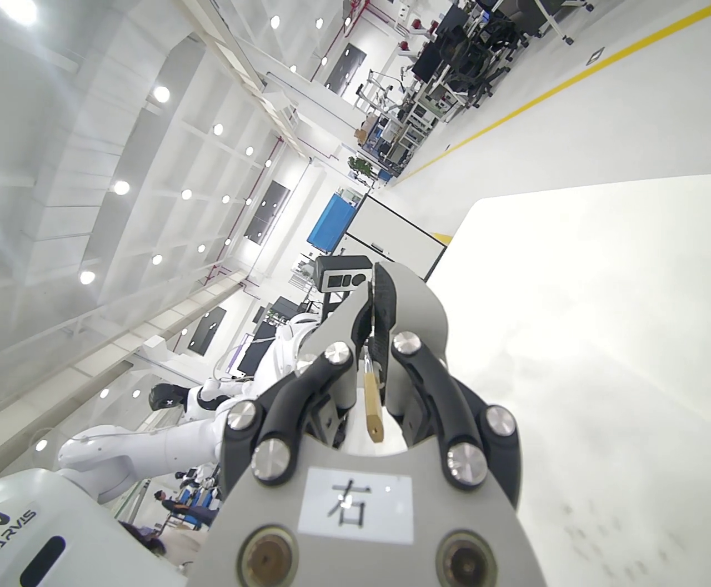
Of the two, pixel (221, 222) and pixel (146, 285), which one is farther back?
Pixel (221, 222).
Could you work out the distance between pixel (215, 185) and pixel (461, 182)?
15.9 ft.
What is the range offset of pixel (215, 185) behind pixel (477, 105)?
4.7 ft.
